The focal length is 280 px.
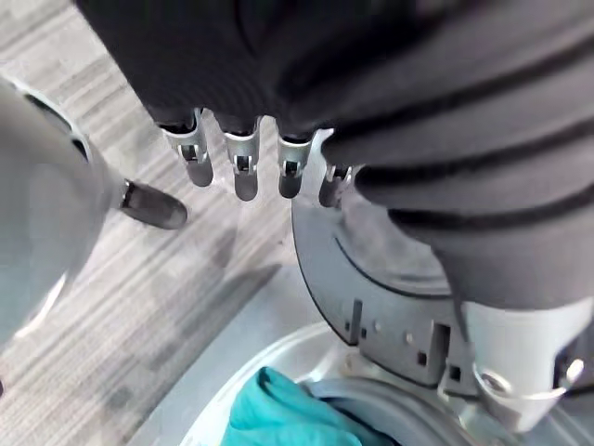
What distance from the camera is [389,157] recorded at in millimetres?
65

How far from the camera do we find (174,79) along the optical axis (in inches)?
3.07

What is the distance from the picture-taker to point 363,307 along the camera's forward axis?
0.234 meters

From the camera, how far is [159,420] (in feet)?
1.626

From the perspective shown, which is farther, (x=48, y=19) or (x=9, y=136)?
(x=48, y=19)

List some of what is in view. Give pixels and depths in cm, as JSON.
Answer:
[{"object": "teal cloth", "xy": [278, 413], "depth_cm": 24.1}]

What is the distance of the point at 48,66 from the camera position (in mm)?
498

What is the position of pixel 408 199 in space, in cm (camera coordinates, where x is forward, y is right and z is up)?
(7.1, 2.6, 0.8)

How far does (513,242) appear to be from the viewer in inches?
2.59

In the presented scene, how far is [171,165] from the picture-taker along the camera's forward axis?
0.575 m

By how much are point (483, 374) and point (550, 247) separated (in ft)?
0.293

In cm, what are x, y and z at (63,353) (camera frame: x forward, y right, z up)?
(51.3, -44.3, -22.4)

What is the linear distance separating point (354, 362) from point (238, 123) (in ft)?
0.771

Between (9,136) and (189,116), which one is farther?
(9,136)

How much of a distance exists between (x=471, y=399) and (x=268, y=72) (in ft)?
0.670

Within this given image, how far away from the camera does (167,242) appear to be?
0.576 metres

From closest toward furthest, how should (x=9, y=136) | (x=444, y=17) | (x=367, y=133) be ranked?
(x=444, y=17) < (x=367, y=133) < (x=9, y=136)

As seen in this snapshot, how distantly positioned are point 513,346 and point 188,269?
0.593m
